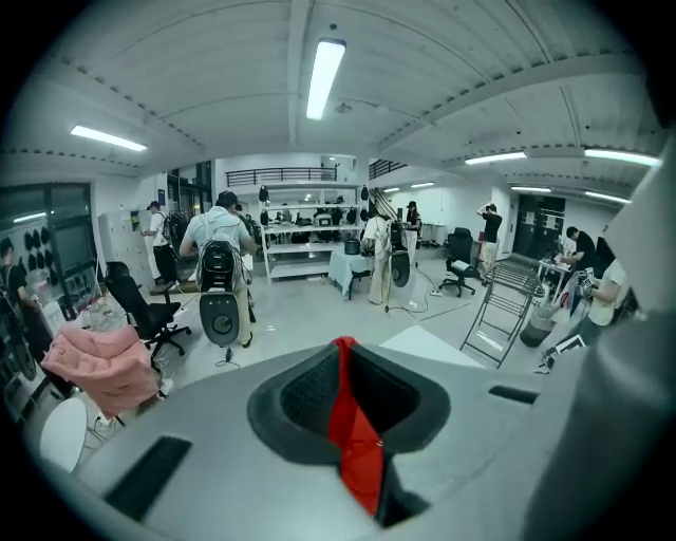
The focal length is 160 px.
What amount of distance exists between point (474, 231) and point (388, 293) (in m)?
4.123

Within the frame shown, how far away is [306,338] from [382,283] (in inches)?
48.98

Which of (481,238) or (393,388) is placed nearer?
(393,388)

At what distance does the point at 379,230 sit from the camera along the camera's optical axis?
1963mm

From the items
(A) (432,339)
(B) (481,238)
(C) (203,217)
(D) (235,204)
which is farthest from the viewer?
(B) (481,238)

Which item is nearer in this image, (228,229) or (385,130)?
(228,229)

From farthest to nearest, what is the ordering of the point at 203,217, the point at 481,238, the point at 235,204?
the point at 481,238
the point at 235,204
the point at 203,217

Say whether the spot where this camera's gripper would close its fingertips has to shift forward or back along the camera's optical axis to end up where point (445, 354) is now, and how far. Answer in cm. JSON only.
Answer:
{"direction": "forward", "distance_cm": 39.6}

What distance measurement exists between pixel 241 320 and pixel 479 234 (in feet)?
19.425

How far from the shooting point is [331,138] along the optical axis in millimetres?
2831

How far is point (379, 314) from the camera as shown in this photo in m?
2.062

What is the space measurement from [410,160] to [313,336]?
4.292 meters

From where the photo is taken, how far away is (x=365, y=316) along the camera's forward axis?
6.637 ft

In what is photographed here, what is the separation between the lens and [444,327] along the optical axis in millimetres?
1732

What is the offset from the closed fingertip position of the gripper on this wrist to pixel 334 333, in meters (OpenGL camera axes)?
(-0.085, -0.699, -1.620)

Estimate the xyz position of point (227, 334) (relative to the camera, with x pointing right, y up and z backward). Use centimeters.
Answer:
(-93.9, -55.8, -110.1)

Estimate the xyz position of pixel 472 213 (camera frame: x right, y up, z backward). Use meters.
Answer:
(4.000, 1.622, -3.914)

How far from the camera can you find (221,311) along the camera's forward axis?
109.1 cm

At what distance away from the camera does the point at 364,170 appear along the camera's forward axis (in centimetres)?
330.1

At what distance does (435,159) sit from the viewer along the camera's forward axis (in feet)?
11.010

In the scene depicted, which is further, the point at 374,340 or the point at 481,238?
the point at 481,238

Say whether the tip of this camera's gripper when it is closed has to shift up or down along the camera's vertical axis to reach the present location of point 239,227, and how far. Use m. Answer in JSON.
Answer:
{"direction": "up", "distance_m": 0.374}

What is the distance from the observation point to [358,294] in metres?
2.580

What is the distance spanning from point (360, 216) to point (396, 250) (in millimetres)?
1244

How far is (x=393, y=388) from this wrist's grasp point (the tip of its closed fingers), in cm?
4.7

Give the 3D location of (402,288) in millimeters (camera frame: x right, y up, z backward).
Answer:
(1100, -389, -2718)

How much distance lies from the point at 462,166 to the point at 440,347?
4831 mm
